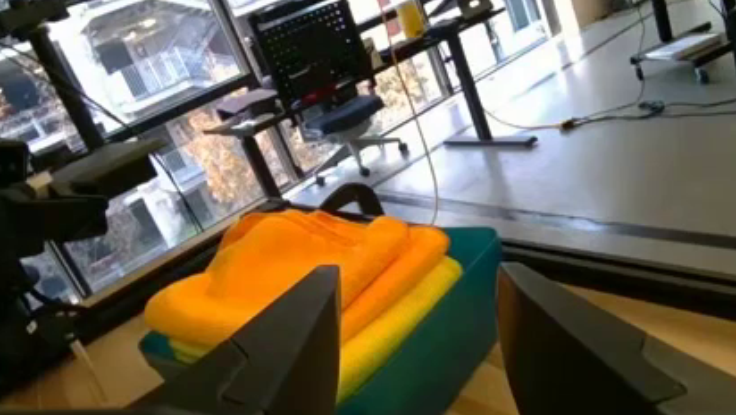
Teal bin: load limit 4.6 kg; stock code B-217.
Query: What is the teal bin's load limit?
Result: 4.6 kg
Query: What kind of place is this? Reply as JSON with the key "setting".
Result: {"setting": "indoor workspace with large windows"}
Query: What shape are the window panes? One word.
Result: Rectangular
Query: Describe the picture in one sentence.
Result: Folded orange and yellow cloths sit in a teal bin between dark gripper fingers, with a desk, an office chair and large windows behind.
Query: In this picture, how far from the camera is the office chair located at (356, 117)? Tell me briefly.
Result: 3.77 m from the camera.
Query: What is the depth value of point (486, 6)? Tell me briefly.
Result: I'd estimate 3.02 m.
Query: point (245, 79) vs point (438, 308), which is further away
Tell me briefly.
Result: I think point (245, 79).
Query: What's the depth of point (409, 9) in this frame? Tell me briefly.
Result: About 3.07 m from the camera.
